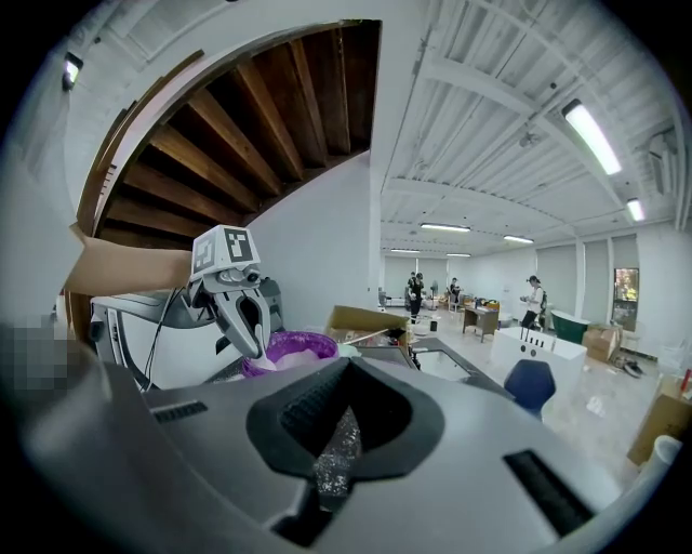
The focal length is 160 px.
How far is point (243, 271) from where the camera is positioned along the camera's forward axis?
22.8cm

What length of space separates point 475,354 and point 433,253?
10.153 ft

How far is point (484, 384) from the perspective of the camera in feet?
2.187

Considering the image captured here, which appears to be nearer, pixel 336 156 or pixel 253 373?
pixel 253 373

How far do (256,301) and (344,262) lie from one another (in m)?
1.358

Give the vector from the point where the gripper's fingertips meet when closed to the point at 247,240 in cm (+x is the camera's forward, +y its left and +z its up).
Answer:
(12.8, 15.9, 11.3)

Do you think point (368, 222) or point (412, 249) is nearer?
point (368, 222)

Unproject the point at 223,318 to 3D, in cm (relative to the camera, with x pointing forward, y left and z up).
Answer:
(18.5, 17.1, -5.5)

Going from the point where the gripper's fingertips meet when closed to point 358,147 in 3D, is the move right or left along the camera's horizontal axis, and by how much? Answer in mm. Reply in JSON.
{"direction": "right", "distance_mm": 95}

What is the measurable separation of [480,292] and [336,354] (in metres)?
5.800

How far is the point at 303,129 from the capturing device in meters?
0.958

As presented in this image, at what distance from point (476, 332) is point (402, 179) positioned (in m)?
4.266

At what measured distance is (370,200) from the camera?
1587mm

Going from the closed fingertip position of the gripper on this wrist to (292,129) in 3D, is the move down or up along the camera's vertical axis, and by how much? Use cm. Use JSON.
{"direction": "up", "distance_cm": 118.0}

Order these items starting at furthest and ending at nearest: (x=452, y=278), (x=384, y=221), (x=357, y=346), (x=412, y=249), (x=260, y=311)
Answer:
(x=452, y=278)
(x=412, y=249)
(x=384, y=221)
(x=357, y=346)
(x=260, y=311)

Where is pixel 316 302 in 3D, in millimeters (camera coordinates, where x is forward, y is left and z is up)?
(1589, 334, -245)

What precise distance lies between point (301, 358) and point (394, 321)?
94.0cm

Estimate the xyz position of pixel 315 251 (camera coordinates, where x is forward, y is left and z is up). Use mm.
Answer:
(1566, 341, 256)

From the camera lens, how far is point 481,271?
4.356m

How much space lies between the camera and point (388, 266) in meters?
4.973

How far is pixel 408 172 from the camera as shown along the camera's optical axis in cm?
197.1

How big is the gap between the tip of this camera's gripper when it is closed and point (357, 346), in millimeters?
597

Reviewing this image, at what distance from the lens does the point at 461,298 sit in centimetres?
473.6

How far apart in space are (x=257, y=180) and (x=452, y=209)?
3335 mm

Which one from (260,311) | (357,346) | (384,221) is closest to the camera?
(260,311)

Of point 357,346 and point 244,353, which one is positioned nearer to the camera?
point 244,353

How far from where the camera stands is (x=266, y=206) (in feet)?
4.915
